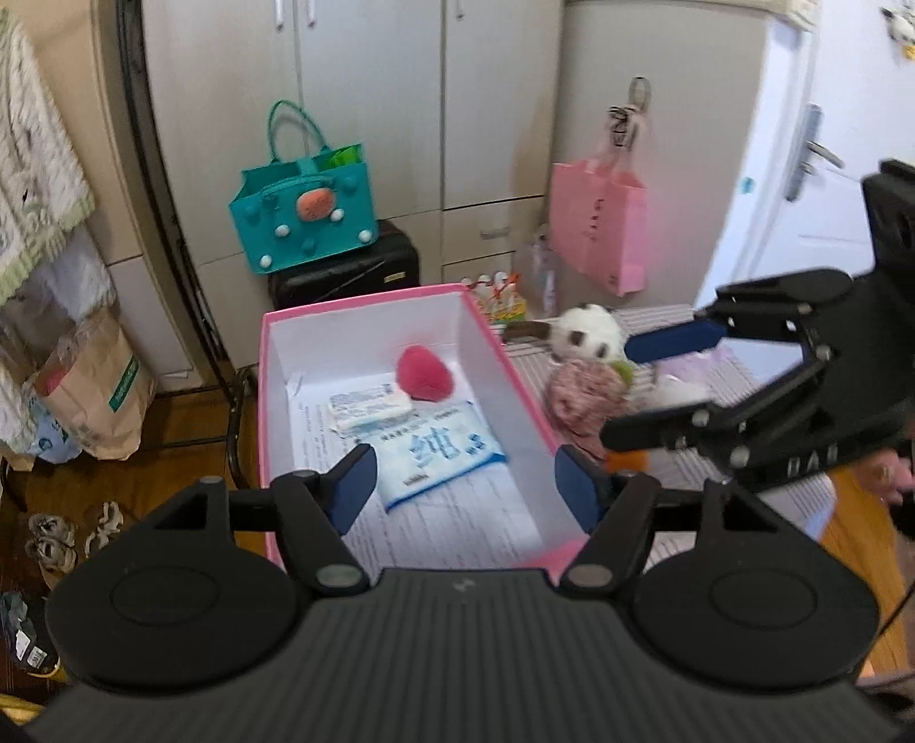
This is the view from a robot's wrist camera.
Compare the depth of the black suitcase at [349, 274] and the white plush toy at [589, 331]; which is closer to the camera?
The white plush toy is closest.
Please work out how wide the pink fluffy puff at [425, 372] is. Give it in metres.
About 0.067 metres, judging by the image.
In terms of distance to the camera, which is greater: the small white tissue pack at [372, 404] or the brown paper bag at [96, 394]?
Farther: the brown paper bag
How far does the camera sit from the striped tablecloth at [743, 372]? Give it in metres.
I'd estimate 0.520 metres.
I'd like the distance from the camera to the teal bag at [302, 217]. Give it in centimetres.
That's 78.8 centimetres.
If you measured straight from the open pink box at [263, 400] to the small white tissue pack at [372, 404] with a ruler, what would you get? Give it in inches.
I get 5.1 inches.
